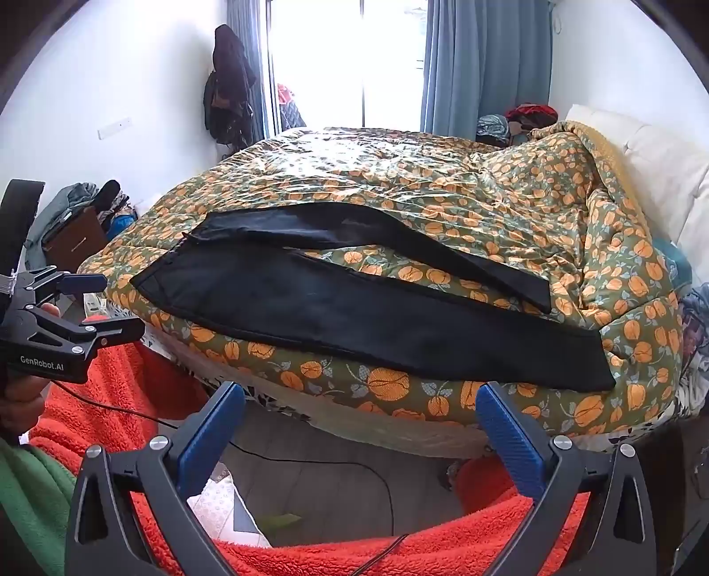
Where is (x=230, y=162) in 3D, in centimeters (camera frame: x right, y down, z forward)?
(-66.6, -72.8, 116.4)

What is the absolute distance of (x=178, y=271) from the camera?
0.48 m

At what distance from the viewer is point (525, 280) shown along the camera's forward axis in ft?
1.49

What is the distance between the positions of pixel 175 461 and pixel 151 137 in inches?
107.16

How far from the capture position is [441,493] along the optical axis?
1.914 ft

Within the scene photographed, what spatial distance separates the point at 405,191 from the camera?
33.44 inches

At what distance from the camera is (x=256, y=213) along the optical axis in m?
0.66

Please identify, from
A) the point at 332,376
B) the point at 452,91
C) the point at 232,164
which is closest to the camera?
the point at 332,376

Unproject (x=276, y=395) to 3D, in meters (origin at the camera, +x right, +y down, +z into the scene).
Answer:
(-0.141, 0.160, 0.437)

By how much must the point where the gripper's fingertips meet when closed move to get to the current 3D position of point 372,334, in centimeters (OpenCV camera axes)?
(1.8, 0.7, 24.4)

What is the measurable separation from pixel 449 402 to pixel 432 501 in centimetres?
47.9

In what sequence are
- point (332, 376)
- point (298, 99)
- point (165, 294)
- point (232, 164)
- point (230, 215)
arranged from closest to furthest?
point (332, 376)
point (165, 294)
point (230, 215)
point (232, 164)
point (298, 99)

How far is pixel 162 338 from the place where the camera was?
46.5 centimetres

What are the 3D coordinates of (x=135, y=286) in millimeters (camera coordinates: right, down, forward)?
(-486, -35, 446)

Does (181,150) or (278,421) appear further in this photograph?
(181,150)

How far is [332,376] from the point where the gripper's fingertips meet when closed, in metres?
0.25

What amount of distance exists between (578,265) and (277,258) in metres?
0.72

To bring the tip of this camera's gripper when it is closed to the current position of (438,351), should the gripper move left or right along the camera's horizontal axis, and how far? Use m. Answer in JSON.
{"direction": "right", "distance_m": 0.107}

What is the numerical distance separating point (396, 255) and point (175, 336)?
464 mm

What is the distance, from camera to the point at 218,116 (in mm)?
2041

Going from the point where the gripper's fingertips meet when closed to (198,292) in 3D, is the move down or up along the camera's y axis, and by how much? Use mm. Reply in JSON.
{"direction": "up", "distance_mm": 56}

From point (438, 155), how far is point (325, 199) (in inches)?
31.34

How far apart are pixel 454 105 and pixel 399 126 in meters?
0.79

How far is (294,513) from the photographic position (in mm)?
549

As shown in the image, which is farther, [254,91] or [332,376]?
[254,91]

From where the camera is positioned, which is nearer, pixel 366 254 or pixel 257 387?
pixel 257 387

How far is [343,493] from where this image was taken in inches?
23.27
